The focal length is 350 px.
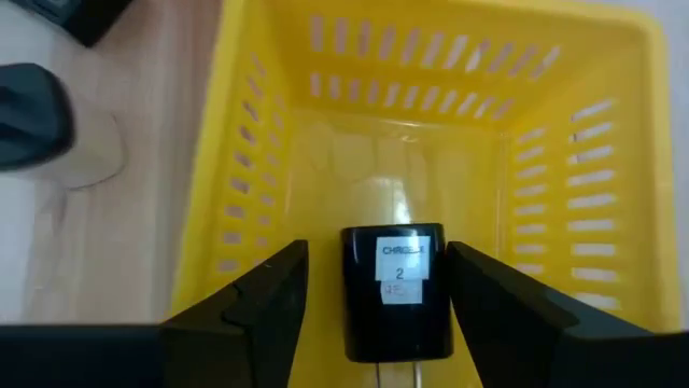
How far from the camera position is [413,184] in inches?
5.41

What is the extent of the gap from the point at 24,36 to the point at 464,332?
193mm

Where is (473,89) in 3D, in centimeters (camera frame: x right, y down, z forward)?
(4.4, -3.7, 12.1)

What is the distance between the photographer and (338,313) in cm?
12.8

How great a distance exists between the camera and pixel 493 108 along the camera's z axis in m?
0.13

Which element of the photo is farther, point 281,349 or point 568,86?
point 568,86

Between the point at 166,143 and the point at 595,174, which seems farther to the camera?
the point at 166,143

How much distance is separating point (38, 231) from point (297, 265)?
4.26 inches

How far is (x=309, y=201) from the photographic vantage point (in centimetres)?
13.4

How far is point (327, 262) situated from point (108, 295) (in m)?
0.08

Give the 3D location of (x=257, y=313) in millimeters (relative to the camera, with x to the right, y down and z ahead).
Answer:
(-16, 21, 63)

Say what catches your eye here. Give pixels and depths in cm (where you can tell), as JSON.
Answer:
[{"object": "yellow mesh basket", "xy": [355, 140]}, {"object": "white label", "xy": [393, 291], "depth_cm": 9.8}]

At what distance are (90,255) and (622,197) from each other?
172mm

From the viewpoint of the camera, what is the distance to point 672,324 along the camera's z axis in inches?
3.06

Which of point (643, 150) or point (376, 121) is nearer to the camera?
point (643, 150)

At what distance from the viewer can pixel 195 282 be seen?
8.0cm

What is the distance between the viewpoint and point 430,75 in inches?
4.59

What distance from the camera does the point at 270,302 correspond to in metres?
0.07
